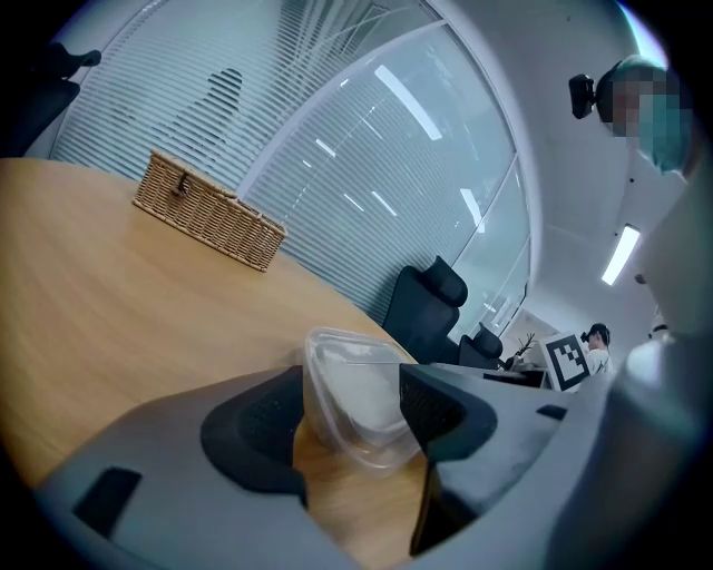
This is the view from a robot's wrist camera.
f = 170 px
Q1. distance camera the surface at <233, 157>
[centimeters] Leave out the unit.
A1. 39.1

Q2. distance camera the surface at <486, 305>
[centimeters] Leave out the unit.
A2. 157.2

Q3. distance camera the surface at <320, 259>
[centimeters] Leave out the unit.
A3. 67.5

